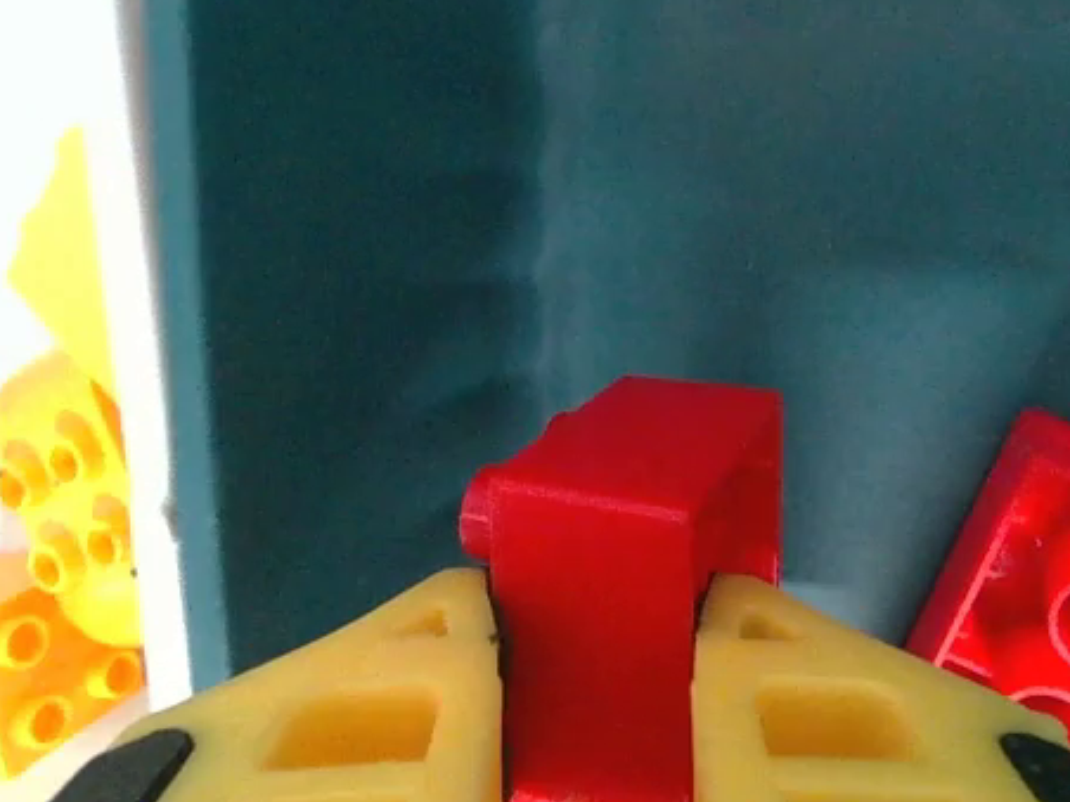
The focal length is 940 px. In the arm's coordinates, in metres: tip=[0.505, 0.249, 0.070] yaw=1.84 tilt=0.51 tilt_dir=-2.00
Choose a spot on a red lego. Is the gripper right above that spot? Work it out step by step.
Red lego: pixel (630, 531)
Spot straight below the gripper: (600, 631)
Gap right in the picture ≈ 0.008 m
Gap up in the picture ≈ 0.017 m
Picture right, in the arm's axes = (cos(yaw), sin(yaw)) = (cos(1.84), sin(1.84)) = (-0.266, 0.964)
Picture up, in the arm's axes = (-sin(yaw), cos(yaw)) = (-0.964, -0.266)
Move = gap right * picture right + gap up * picture up = 0.008 * (-0.266, 0.964) + 0.017 * (-0.964, -0.266) = (-0.019, 0.003) m
Target = tip + move = (0.505, 0.249) + (-0.019, 0.003) = (0.486, 0.252) m
Distance to move = sqrt((-0.019)^2 + 0.003^2) = 0.019 m
Lined up (within 0.02 m)? 0.019 < 0.02, so yes
